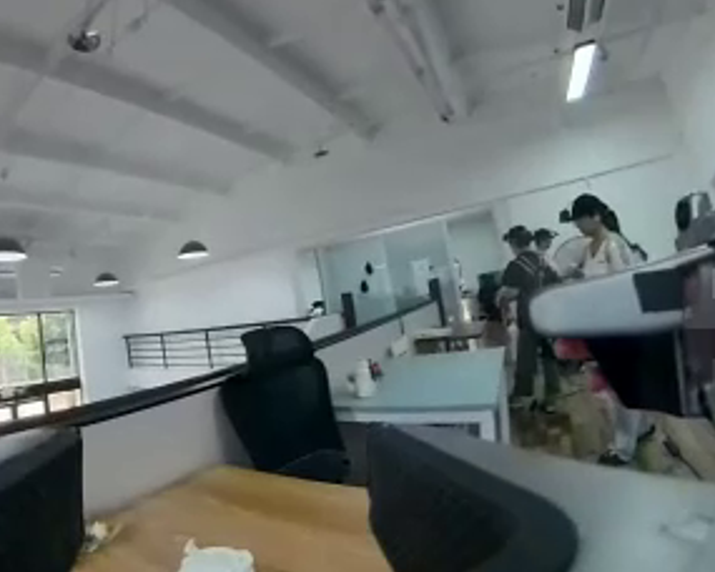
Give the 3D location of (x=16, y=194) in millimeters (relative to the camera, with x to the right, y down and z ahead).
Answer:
(-4988, -1339, 4021)

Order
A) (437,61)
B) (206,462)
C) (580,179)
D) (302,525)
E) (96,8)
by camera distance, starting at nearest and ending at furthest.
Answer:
(302,525) → (206,462) → (96,8) → (437,61) → (580,179)

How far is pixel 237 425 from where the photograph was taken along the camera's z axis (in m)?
1.20

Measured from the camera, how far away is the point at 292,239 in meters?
6.17

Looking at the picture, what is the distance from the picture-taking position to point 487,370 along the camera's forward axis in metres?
2.06

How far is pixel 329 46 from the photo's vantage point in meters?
3.52

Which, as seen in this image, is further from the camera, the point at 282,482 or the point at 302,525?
the point at 282,482

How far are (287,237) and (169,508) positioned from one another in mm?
5581

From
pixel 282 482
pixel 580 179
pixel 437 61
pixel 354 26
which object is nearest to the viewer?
pixel 282 482

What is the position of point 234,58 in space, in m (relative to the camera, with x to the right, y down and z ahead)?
(-1.162, -2.379, 3.385)

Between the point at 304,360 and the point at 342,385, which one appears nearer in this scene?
the point at 304,360

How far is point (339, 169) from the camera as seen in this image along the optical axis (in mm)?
5956

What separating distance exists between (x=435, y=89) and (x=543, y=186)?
2.08 meters

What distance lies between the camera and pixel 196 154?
5.29 metres

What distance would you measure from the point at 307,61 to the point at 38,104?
3.06m

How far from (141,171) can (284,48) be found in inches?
121.65

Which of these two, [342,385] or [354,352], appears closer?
[342,385]

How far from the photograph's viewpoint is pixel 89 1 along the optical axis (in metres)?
1.88

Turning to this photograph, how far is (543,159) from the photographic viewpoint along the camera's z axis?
521.6 centimetres

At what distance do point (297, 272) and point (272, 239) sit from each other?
784 millimetres

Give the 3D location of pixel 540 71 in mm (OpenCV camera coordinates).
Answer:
(2554, -2703, 4617)

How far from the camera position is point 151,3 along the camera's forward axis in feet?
6.74

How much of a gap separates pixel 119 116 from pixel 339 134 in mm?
3397
